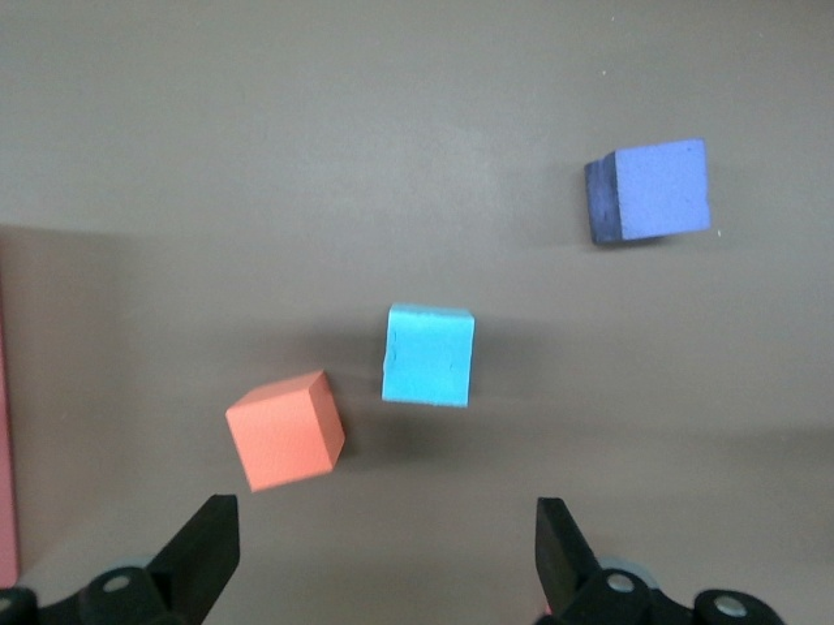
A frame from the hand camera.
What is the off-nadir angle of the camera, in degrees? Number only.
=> 7
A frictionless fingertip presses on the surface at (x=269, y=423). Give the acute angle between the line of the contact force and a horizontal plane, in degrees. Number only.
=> 87
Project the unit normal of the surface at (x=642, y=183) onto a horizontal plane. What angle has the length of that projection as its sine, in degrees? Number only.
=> 3
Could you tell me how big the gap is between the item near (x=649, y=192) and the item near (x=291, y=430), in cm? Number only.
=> 22
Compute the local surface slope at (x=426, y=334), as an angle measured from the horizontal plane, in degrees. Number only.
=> 1
